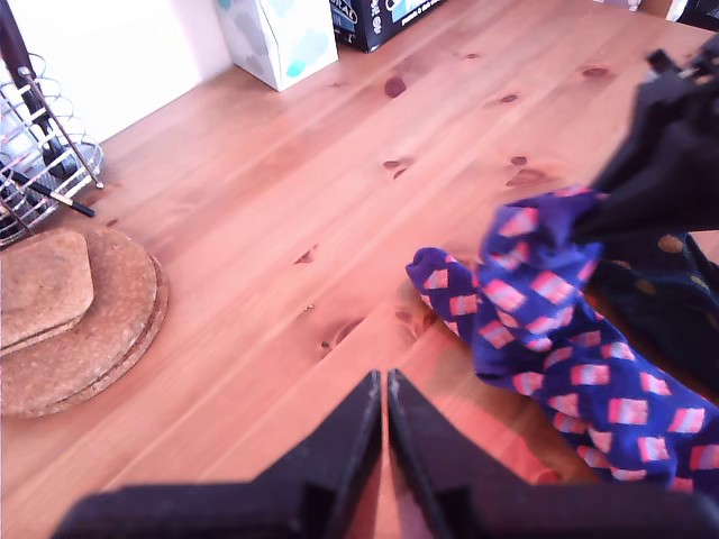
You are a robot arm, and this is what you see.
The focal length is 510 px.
Prompt: Tell which is farther away: the surface at [308, 339] or the surface at [642, 115]. Return JSON.
Response: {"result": "surface at [308, 339]"}

Prompt: Which has the larger depth value, the surface at [363, 419] or the surface at [361, 323]? Return JSON.
Response: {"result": "surface at [361, 323]"}

Prompt: Can the camera see the navy sock right now? Return JSON.
Response: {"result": true}

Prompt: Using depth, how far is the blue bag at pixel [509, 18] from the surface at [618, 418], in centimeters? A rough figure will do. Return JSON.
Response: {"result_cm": null}

